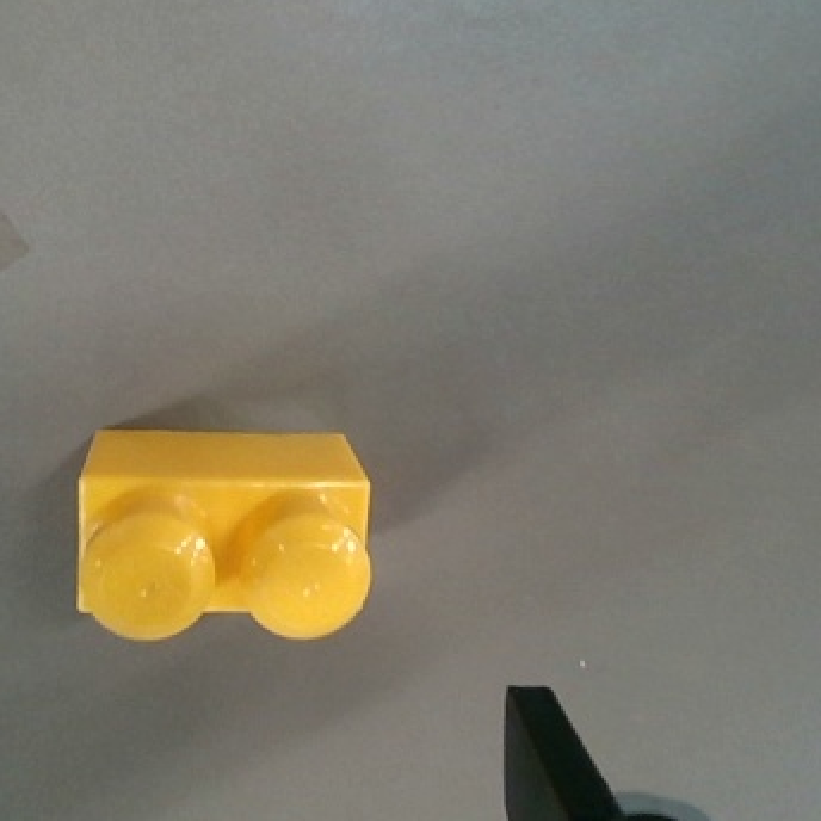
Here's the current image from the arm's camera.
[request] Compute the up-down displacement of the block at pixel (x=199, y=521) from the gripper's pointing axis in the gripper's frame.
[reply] 0.026 m up
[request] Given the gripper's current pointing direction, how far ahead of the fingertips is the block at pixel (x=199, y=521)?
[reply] Around 0.031 m
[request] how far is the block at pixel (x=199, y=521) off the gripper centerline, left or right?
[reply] 0.009 m left
